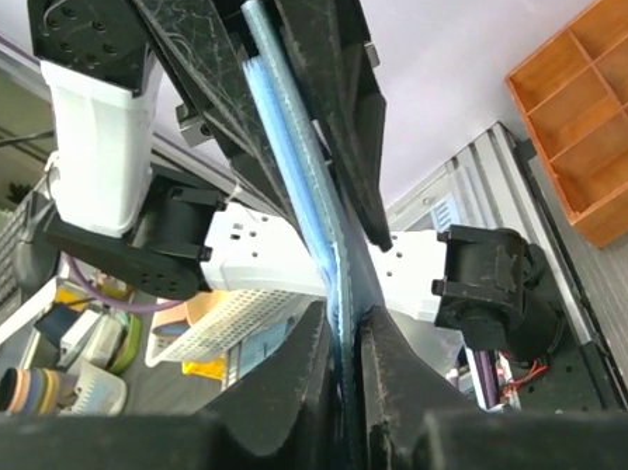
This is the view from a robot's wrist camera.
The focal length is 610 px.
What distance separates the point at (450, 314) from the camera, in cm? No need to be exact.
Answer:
48cm
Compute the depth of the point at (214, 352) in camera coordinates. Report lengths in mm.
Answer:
1009mm
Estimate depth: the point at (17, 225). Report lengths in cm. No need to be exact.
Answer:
74cm
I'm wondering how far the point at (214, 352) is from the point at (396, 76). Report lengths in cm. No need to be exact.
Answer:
55cm
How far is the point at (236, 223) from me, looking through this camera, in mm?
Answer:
502mm
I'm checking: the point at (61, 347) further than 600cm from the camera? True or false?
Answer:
False
